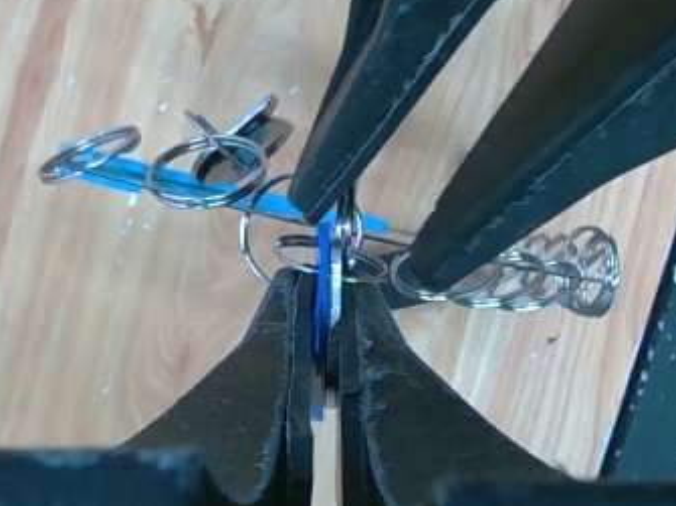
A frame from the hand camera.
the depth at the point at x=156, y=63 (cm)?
approximately 35.3 cm
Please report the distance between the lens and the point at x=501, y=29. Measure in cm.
approximately 34.2 cm
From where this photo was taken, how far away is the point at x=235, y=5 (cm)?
approximately 34.9 cm
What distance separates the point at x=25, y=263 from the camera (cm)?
approximately 36.3 cm
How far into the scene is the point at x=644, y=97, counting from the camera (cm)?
approximately 11.2 cm
